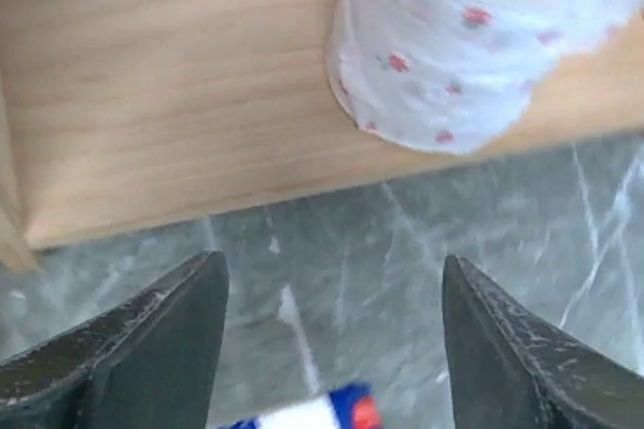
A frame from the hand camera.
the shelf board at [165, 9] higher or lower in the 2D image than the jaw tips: higher
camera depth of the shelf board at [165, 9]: 35.6 cm
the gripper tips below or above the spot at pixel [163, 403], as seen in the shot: above
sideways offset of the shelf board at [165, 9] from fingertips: 10.6 cm left
